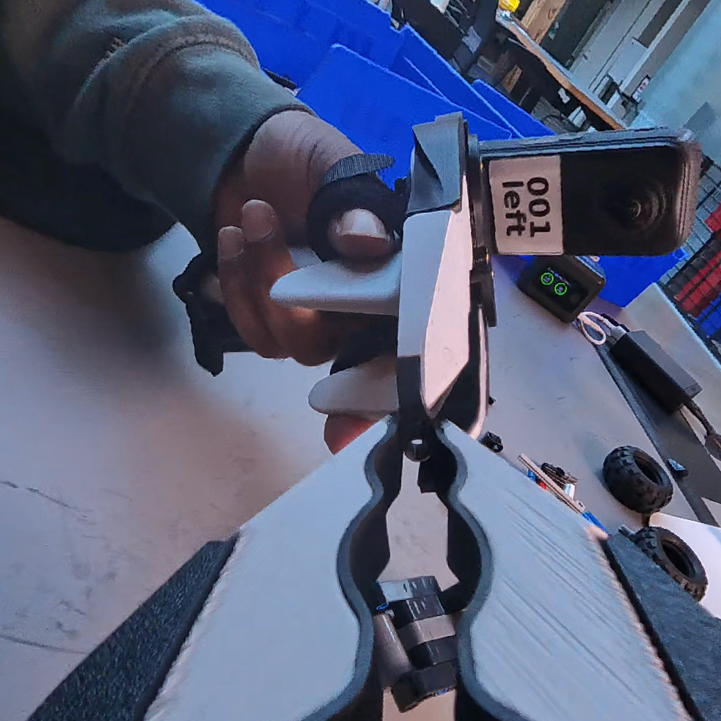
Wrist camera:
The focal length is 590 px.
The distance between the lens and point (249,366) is 31.6 cm.
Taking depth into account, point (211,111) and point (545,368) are 35.3 cm apart.
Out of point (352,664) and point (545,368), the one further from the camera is point (545,368).
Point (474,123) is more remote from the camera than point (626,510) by 19.7 cm.
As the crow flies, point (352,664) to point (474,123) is 60.0 cm.
